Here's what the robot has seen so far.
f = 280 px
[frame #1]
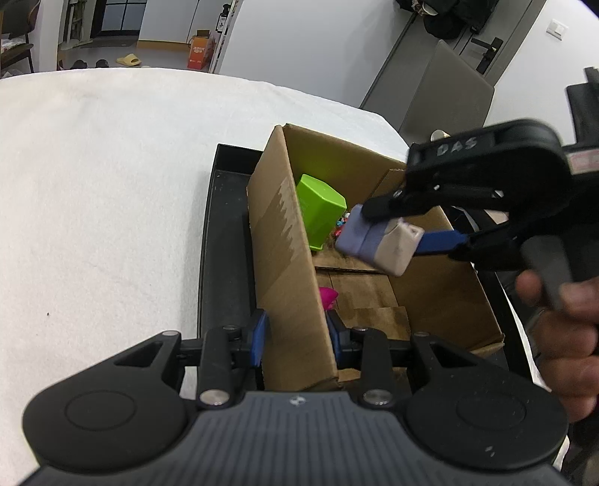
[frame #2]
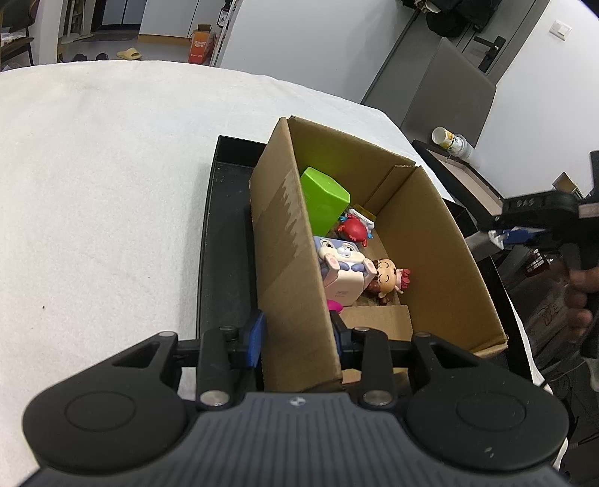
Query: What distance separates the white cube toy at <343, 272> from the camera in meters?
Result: 0.204
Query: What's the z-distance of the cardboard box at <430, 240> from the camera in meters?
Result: 0.247
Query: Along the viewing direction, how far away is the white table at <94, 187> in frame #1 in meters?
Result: 0.232
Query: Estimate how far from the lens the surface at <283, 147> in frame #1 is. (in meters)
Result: 0.186
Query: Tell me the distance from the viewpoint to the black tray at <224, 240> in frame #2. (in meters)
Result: 0.242
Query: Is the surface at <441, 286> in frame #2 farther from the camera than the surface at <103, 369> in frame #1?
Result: Yep
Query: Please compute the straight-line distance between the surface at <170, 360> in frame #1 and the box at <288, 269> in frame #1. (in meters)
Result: 0.082
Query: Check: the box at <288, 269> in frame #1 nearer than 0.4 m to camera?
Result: Yep
